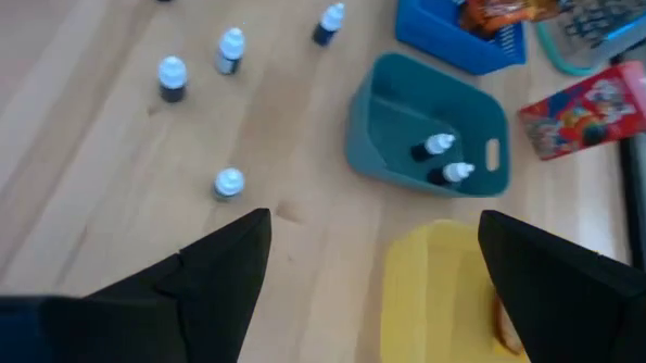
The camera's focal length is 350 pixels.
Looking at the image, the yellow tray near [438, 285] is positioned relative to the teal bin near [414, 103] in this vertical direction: down.
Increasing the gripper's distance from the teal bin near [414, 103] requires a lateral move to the left.
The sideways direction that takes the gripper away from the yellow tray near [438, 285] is left.
